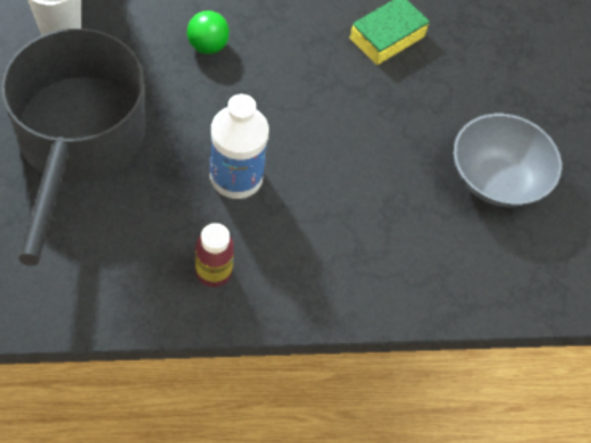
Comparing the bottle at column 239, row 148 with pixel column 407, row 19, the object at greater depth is pixel column 407, row 19.
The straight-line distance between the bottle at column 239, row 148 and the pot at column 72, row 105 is 27 cm.
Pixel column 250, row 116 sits 105 cm from the camera.
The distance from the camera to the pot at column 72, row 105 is 120 cm.
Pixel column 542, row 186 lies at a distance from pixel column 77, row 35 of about 61 cm.
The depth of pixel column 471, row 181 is 120 cm.
